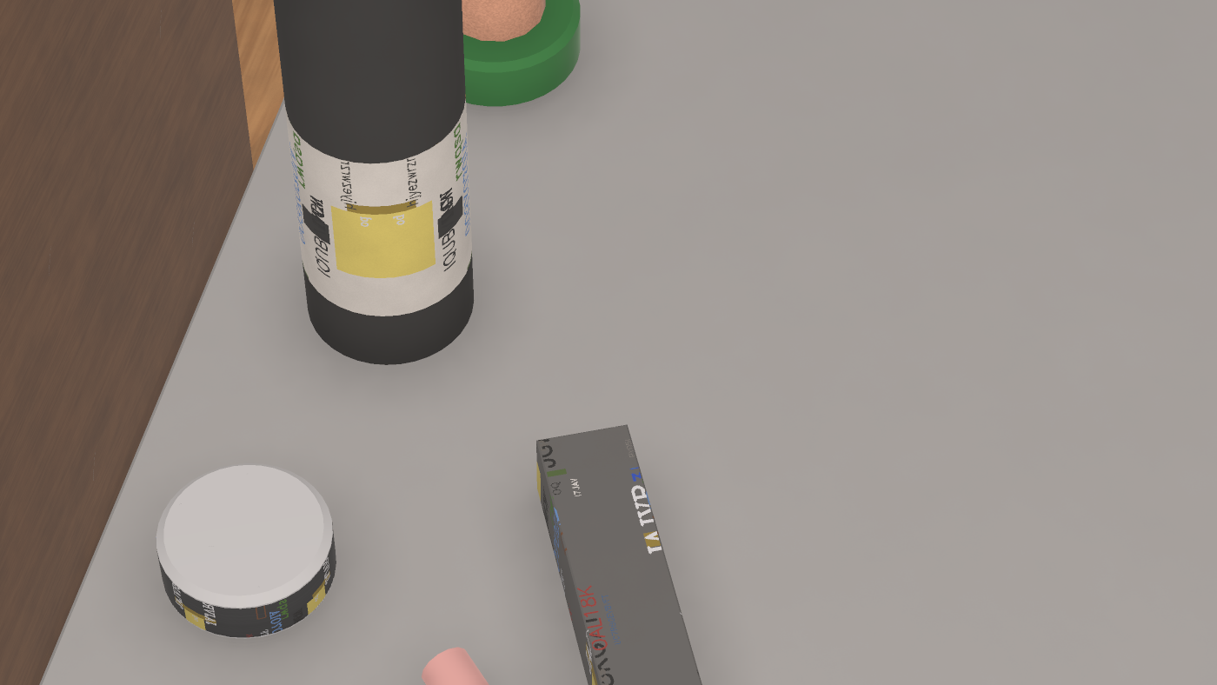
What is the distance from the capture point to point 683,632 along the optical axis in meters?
1.359

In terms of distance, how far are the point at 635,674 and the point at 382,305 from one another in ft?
0.816

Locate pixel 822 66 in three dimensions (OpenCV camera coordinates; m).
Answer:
(0.121, -0.156, 1.648)

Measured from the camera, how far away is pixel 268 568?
4.551ft

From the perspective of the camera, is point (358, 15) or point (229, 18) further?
point (229, 18)

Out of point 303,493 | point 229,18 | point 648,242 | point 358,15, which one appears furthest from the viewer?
point 229,18

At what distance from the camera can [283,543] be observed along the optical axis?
1.396m

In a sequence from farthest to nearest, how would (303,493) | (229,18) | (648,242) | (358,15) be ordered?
(229,18), (648,242), (303,493), (358,15)

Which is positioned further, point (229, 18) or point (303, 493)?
point (229, 18)

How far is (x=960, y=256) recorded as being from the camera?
5.118 ft

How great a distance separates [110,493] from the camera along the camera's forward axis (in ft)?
7.701

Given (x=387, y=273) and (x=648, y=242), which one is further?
(x=648, y=242)

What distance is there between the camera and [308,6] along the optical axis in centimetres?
132.9

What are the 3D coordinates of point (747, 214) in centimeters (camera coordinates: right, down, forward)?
(7.5, -7.0, 157.7)

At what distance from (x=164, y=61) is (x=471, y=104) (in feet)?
2.328

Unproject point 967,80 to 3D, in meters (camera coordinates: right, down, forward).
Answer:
(0.203, -0.148, 1.642)

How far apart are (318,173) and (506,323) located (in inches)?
6.48

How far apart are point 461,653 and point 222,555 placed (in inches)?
4.93

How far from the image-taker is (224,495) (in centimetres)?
141.3

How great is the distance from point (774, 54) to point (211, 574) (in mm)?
477

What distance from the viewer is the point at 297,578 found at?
138.5cm

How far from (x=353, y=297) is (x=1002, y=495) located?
342 mm

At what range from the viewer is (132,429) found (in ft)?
7.789
